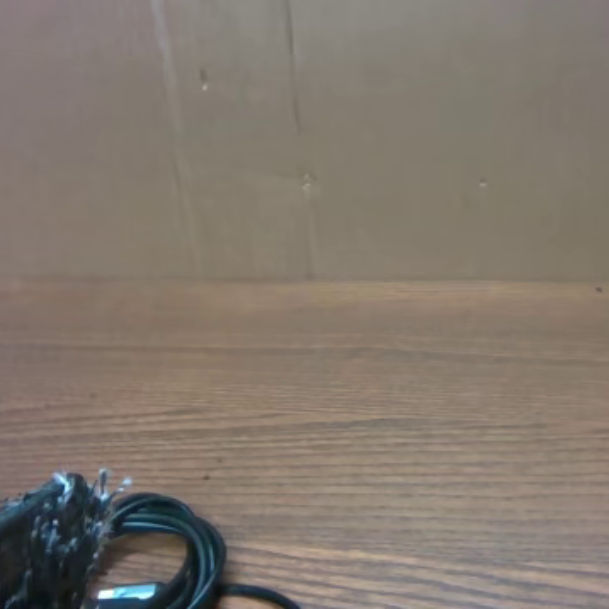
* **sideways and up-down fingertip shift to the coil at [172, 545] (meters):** left 0.119, down 0.185
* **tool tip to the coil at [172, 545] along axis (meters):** 0.156
